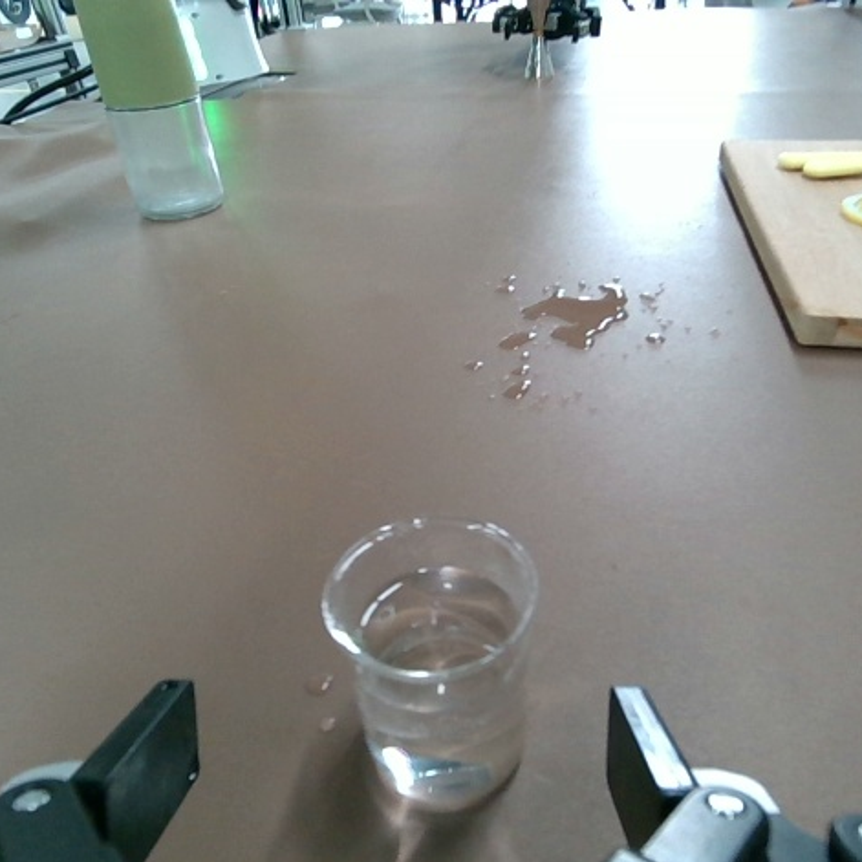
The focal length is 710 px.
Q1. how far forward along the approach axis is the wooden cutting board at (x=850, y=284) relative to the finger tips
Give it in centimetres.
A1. 21.6 cm ahead.

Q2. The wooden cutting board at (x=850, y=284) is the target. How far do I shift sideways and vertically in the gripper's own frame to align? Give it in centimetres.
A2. Shift 21.9 cm to the right and 11.8 cm up.

